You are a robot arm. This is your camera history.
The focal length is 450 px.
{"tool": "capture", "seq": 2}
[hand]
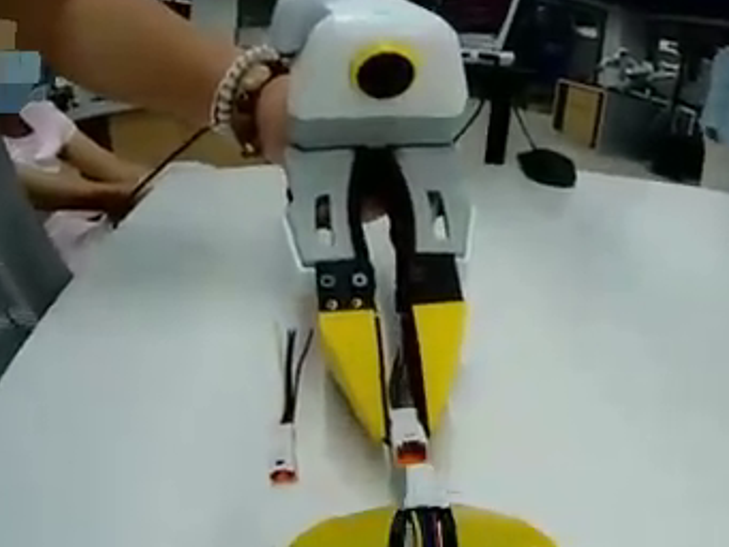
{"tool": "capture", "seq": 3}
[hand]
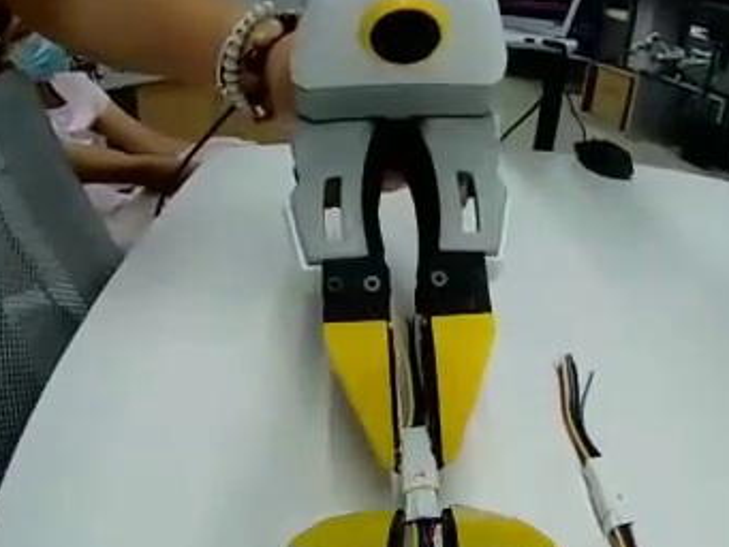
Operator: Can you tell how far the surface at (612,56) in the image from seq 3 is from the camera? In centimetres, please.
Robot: 434.1 centimetres.
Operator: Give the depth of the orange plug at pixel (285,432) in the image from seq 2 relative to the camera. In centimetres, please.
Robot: 18.1 centimetres.
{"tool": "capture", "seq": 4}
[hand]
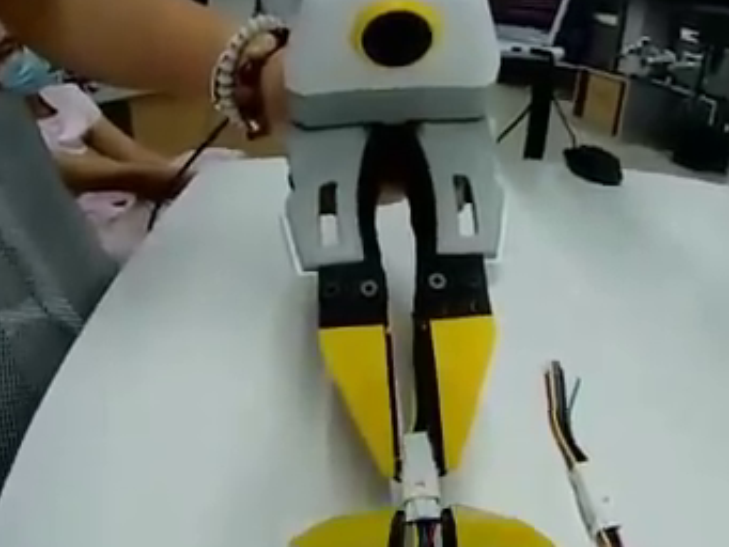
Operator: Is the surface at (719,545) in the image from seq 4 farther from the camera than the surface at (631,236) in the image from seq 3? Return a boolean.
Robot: False
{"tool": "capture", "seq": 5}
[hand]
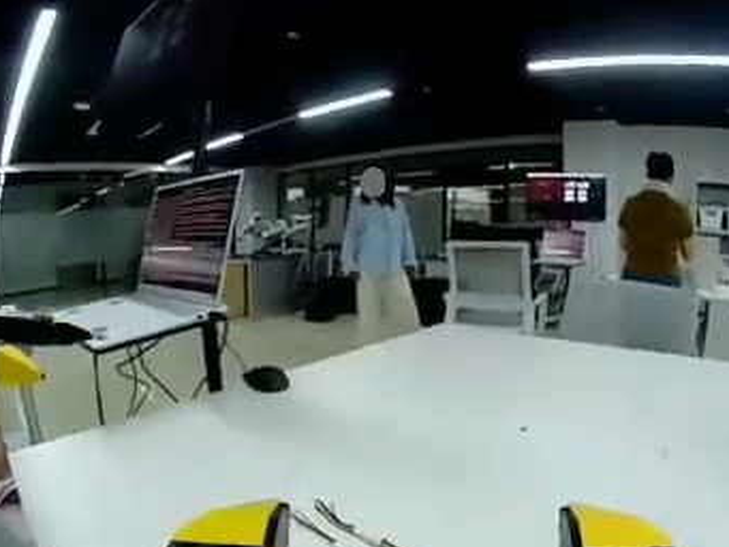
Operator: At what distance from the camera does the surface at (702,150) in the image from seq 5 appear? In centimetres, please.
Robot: 407.7 centimetres.
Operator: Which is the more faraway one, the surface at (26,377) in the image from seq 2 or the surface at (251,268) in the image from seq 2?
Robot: The surface at (251,268) in the image from seq 2.
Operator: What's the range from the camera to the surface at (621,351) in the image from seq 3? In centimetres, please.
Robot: 22.2 centimetres.
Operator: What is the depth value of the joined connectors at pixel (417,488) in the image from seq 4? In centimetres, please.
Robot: 12.2 centimetres.
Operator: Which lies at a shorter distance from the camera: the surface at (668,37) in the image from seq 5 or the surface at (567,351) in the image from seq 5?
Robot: The surface at (567,351) in the image from seq 5.
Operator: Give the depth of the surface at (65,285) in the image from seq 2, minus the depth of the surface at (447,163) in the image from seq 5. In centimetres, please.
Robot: -538.3 centimetres.
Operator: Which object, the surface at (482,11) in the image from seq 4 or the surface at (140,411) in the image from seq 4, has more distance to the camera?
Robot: The surface at (140,411) in the image from seq 4.
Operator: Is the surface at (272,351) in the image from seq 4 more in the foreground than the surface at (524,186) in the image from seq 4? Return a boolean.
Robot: True
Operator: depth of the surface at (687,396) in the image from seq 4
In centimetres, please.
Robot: 19.5 centimetres.
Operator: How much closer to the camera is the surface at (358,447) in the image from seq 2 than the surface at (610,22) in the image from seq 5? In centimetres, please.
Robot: 257.4 centimetres.
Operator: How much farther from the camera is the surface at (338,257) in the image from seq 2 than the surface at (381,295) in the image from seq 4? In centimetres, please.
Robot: 4.3 centimetres.
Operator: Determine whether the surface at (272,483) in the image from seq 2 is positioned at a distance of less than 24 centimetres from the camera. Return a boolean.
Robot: True
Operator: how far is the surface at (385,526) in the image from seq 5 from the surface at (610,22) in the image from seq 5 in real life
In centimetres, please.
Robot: 374.0 centimetres.
